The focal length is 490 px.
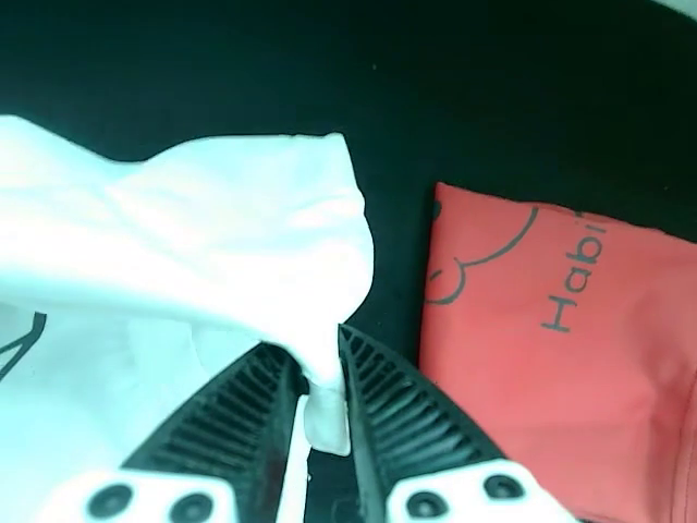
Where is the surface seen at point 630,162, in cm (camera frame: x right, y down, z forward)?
(16.2, -5.2, 28.1)

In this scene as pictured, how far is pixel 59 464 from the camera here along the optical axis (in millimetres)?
187

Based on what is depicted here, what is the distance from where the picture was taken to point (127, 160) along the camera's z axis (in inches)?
8.91

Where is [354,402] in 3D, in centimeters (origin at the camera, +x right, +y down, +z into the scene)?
(0.2, 3.2, 10.5)

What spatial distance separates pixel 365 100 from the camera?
254 millimetres

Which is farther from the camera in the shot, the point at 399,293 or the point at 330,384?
the point at 399,293

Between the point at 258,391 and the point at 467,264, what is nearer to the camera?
the point at 258,391

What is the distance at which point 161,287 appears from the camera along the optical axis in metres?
0.131

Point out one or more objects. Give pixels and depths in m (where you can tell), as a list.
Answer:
- white shirt [206, 229]
- red shirt [555, 349]: 0.237 m

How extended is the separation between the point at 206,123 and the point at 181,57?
3.4 cm

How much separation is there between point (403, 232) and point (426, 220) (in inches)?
0.55

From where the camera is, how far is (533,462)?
228 mm

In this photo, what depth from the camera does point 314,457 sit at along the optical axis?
22.8cm

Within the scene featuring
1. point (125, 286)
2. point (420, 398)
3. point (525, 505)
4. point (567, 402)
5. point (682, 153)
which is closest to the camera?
point (525, 505)

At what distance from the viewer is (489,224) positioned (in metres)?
0.243

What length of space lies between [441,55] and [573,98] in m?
0.080

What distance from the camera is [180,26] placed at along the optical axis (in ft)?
0.784

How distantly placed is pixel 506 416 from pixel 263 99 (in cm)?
18.9
